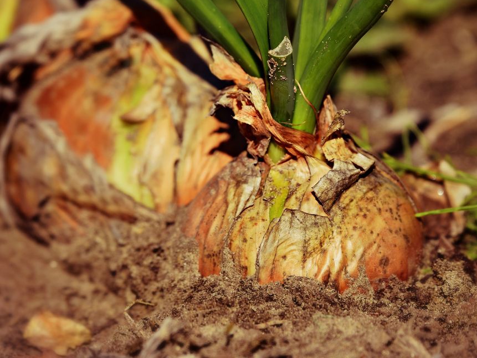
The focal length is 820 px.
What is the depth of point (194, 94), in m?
0.31
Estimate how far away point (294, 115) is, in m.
0.27
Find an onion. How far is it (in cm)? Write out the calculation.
Pixel: (302, 204)
Edges: (214, 177), (421, 243)
Size in pixels = √((421 − 214)² + (243 − 177)²) = 217 px
Actual size ≈ 7.0 cm
Depth = focal length × actual size / size in pixels = 820 × 7.0 / 217 = 26.5 cm
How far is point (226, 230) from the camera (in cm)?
26.1
